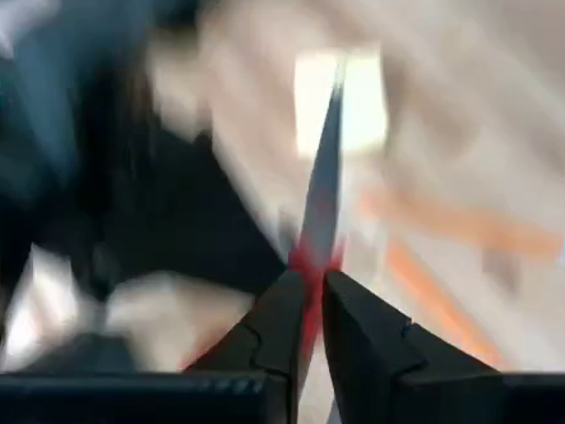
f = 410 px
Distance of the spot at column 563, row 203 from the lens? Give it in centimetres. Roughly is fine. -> 33 cm.
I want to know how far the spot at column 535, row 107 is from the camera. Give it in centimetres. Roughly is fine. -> 36 cm.
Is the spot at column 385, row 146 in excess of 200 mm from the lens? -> Yes.
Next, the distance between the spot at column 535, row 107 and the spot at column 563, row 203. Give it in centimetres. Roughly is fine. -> 9 cm.
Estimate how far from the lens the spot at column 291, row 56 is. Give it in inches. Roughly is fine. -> 16 in.
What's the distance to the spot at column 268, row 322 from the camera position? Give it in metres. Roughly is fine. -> 0.07 m.
